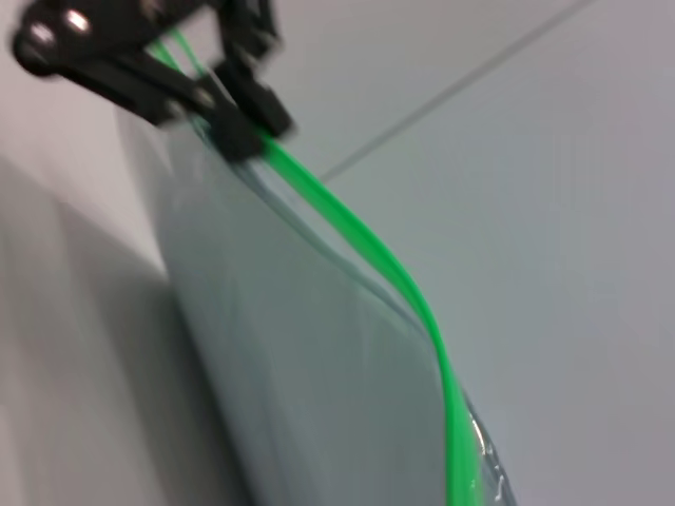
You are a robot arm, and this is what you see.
Depth estimate for point (631, 434), please. -> roughly 15.3in
point (480, 202) further than 40in from cam
Write 1 for yes and 0 for no. -> 0
How far back from the lens is point (345, 101)? -> roughly 22.8in
Taking depth into account, what's the distance between point (480, 202) and point (517, 33)? -> roughly 6.1in
Check: point (659, 270) nearer than 10in to camera? Write 1 for yes and 0 for no. -> 0
What's the camera depth reading for point (450, 269)? -> roughly 19.2in
distance camera point (517, 33) -> roughly 21.2in
What depth does the camera see point (396, 183) at? -> roughly 21.2in
